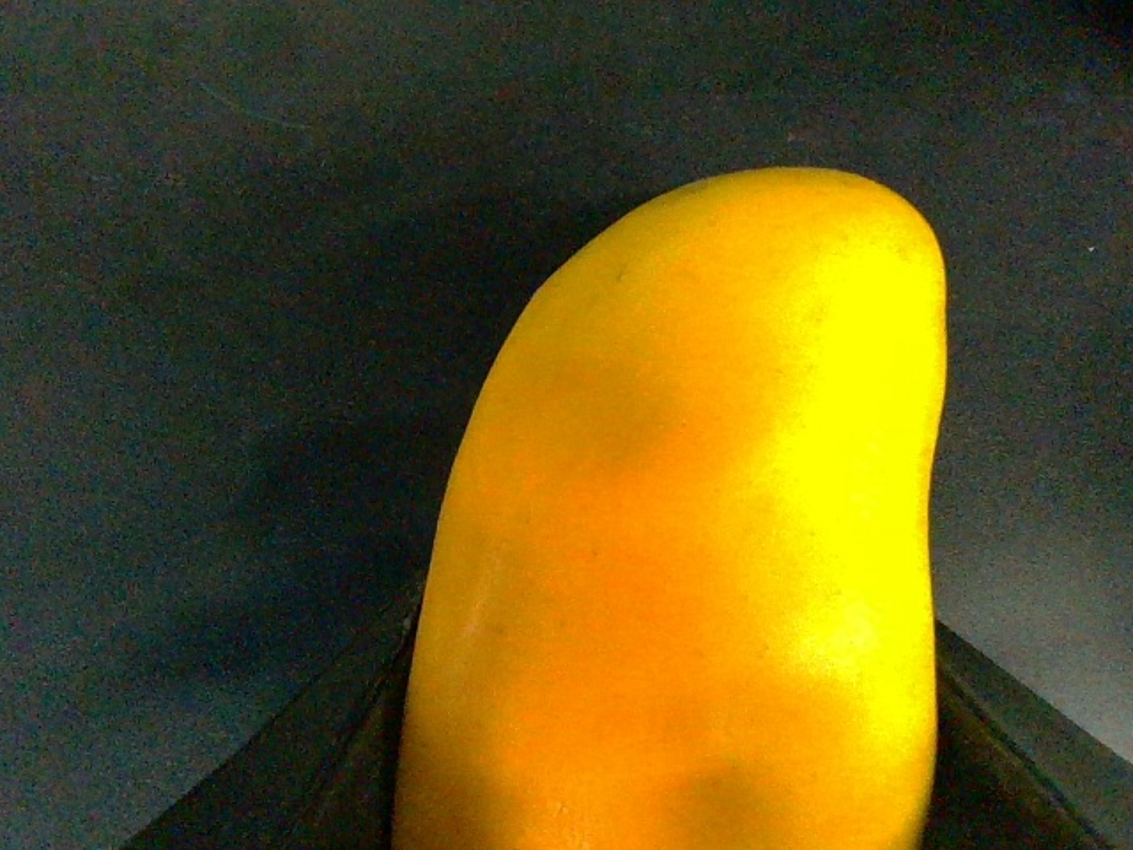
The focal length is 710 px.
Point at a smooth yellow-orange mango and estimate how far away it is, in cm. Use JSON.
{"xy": [675, 650], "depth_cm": 6.4}
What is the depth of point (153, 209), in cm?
13.7
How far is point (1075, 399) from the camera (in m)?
0.117
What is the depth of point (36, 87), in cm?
14.1
